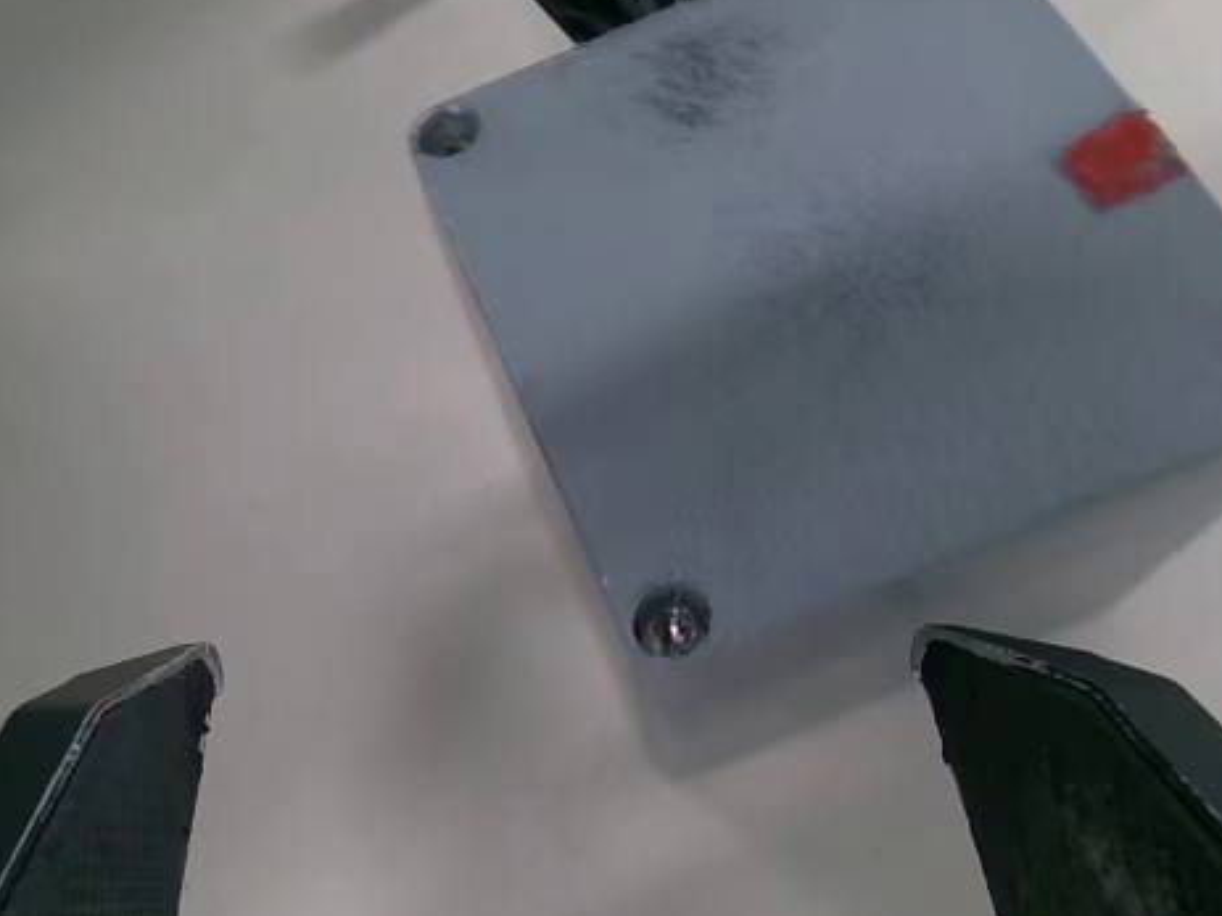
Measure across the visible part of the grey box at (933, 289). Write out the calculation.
True size ≈ 7.2 cm
Endpoints: (541, 449), (1196, 182)
Size in the image = sqrt((1196 - 541)^2 + (449 - 182)^2) = 707 px
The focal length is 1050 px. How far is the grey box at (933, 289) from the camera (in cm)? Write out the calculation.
Depth = focal length * true size / size in the image = 1050 * 7.2 / 707 = 10.7 cm
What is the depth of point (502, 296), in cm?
11.6
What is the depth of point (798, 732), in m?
0.15
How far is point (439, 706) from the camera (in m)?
0.16
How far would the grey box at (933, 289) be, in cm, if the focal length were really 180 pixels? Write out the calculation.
Depth = focal length * true size / size in the image = 180 * 7.2 / 707 = 1.8 cm
